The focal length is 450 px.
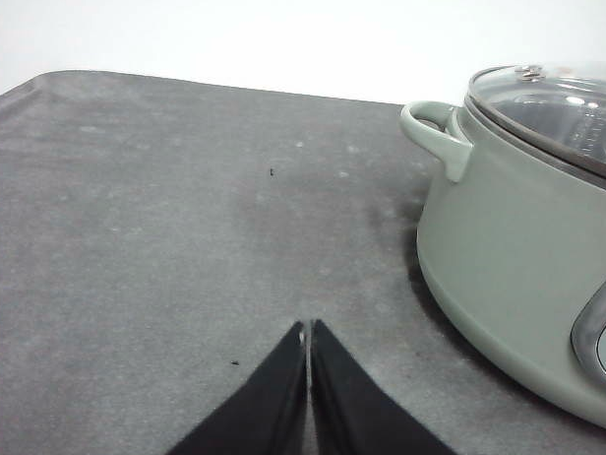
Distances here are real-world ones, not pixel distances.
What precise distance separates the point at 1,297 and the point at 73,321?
5.2 centimetres

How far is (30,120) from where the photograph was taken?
515 millimetres

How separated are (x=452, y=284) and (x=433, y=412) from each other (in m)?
0.073

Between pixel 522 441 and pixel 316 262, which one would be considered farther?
pixel 316 262

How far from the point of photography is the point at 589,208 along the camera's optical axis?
190 millimetres

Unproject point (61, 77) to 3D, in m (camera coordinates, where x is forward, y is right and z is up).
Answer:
(0.657, -0.348, 0.217)

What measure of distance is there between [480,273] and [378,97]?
0.532m

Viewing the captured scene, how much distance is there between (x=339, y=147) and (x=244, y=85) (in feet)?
0.804

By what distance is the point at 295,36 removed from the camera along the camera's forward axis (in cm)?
66.8

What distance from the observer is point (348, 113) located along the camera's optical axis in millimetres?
660

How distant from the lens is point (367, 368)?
26.5 centimetres

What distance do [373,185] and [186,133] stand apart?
23.2 centimetres

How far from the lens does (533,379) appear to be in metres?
0.234

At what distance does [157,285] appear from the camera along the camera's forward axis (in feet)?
1.010

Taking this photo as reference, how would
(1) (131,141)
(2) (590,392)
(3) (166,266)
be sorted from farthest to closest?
(1) (131,141) → (3) (166,266) → (2) (590,392)

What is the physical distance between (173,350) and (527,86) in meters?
0.308

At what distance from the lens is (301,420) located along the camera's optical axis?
9.4 centimetres

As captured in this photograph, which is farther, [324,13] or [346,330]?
[324,13]

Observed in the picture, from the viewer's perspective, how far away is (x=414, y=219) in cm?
41.7

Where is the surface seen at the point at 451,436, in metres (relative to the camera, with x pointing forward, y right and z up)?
(0.231, 0.077, -0.108)

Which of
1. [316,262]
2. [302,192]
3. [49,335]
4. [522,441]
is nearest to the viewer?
[522,441]

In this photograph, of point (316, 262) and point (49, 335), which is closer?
point (49, 335)

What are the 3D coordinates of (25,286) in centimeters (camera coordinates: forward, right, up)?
(29.5, -17.9, -3.8)
